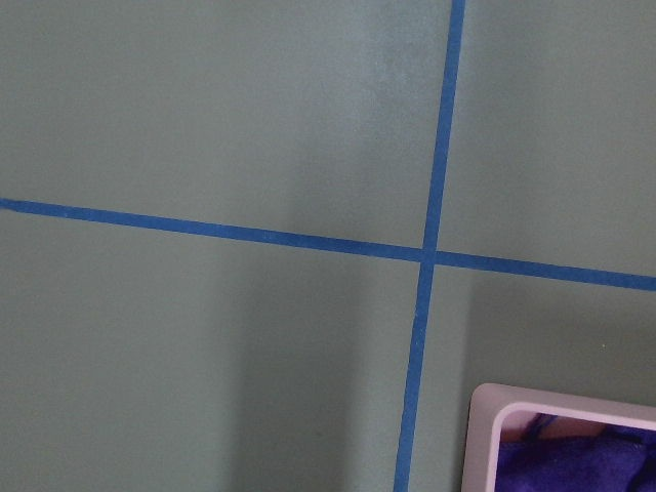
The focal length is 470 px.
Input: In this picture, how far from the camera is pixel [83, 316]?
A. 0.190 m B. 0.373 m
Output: B. 0.373 m
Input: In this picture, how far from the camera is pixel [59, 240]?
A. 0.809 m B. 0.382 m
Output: B. 0.382 m
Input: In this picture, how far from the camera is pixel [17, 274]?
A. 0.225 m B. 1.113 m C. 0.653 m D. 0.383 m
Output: D. 0.383 m
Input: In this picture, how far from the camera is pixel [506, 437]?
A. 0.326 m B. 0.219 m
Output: A. 0.326 m
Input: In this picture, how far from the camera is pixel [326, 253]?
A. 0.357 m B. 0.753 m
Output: A. 0.357 m
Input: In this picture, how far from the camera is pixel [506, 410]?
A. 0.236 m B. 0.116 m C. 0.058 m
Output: A. 0.236 m
